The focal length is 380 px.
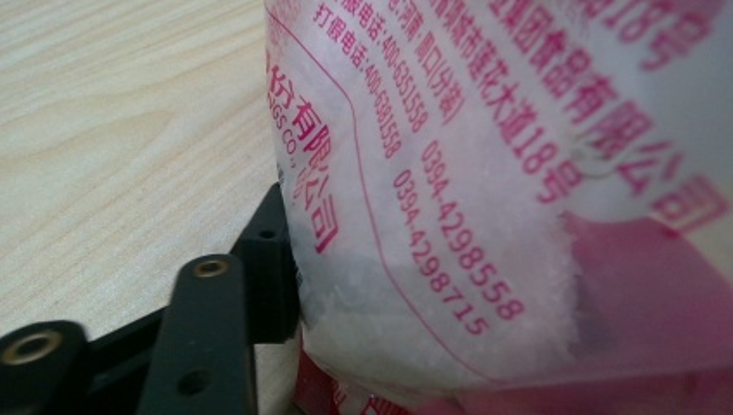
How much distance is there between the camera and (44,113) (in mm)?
123

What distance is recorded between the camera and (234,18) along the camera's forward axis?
0.515 feet

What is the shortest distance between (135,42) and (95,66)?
18 millimetres

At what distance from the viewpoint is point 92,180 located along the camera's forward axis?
113 millimetres

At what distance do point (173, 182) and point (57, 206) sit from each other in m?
0.032

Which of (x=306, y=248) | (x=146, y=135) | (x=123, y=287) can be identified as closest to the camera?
(x=306, y=248)

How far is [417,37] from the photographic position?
6.0cm

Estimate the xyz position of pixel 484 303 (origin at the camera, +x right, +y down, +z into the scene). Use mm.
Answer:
(16, 13, 52)

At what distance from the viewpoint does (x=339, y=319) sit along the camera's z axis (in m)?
0.071

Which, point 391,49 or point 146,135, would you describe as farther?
point 146,135

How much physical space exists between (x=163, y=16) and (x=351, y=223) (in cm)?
14.2

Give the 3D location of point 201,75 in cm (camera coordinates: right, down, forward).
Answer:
(-6.1, -4.9, 13.9)

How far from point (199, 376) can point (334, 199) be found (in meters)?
0.037

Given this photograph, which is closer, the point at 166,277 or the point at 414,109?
the point at 414,109

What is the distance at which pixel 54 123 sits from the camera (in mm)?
121

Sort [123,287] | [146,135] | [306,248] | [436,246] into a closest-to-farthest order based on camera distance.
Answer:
[436,246] → [306,248] → [123,287] → [146,135]

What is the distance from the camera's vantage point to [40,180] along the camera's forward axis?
0.364 feet

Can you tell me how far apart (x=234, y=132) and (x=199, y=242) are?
0.041 meters

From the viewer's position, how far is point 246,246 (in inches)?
3.13

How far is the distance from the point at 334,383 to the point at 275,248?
34mm

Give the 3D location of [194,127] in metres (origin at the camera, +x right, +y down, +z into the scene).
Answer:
(-0.058, -0.027, 0.127)

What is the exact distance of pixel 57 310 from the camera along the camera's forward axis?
0.094 m

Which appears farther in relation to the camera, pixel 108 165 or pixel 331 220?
pixel 108 165
